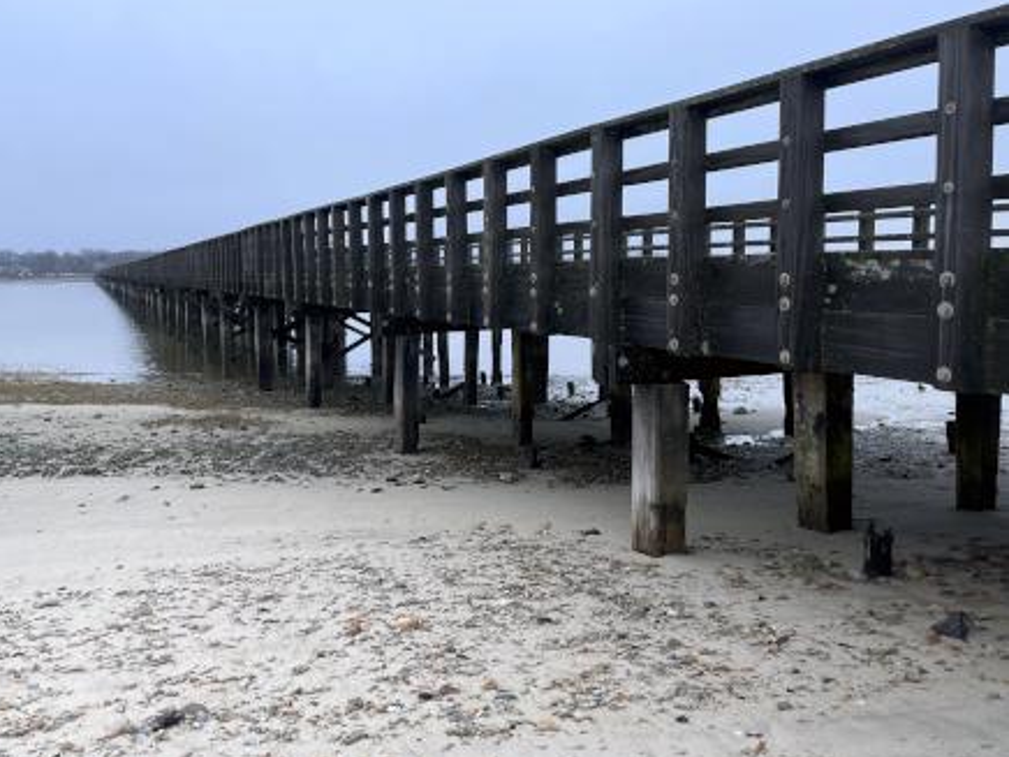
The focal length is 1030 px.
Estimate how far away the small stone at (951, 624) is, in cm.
642.6
